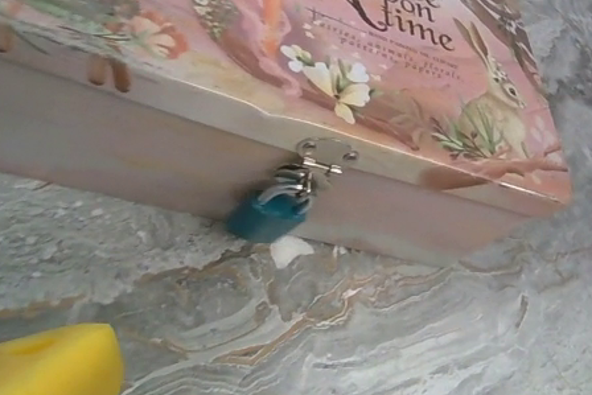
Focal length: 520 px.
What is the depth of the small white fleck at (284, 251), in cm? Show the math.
Real size ≈ 1.8 cm
Edge pixels: (272, 257), (305, 242)
Size in the image = sqrt((305 - 272)^2 + (257 - 242)^2) = 36 px
Depth = focal length * real size / size in the image = 520 * 1.8 / 36 = 26.0 cm
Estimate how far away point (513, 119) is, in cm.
24.2
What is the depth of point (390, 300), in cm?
26.0
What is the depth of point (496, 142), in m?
0.225
